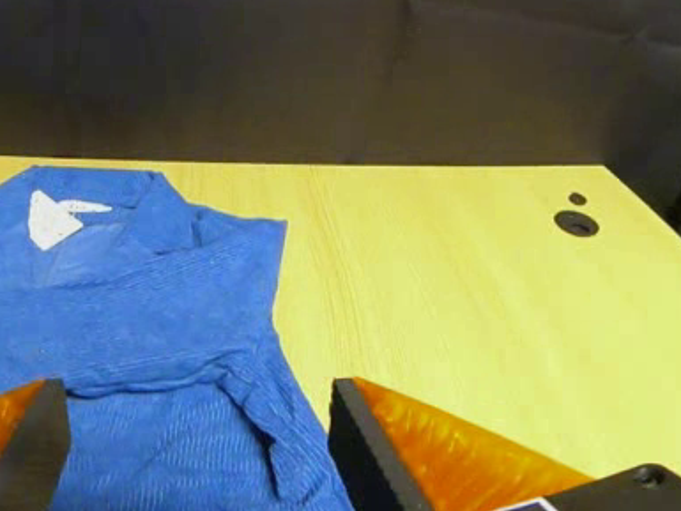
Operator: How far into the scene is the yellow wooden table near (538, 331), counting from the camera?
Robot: 47.3 cm
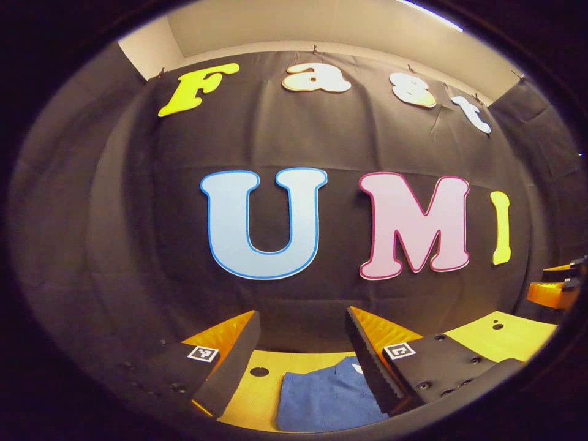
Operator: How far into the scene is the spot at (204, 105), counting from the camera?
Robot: 50.5 cm
